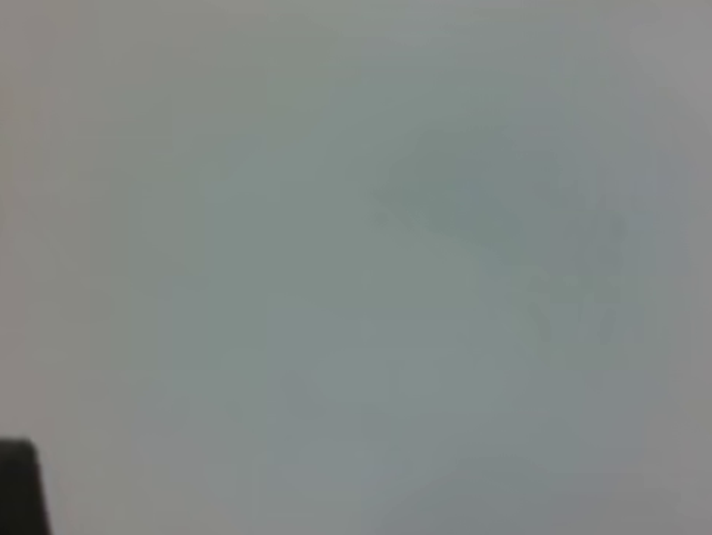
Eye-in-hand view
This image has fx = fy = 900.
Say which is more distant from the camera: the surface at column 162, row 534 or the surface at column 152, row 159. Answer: It's the surface at column 152, row 159.
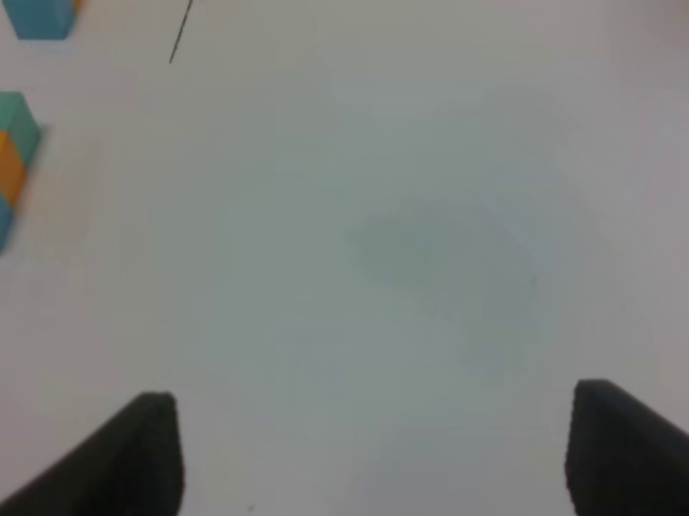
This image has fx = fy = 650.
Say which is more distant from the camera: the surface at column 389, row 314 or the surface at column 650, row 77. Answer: It's the surface at column 650, row 77.
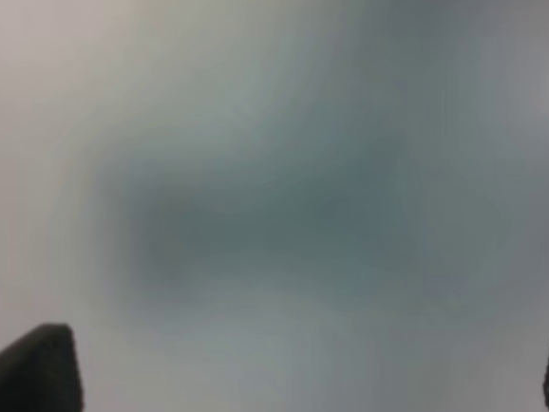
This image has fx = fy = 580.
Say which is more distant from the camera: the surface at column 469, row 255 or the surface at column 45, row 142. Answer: It's the surface at column 469, row 255.
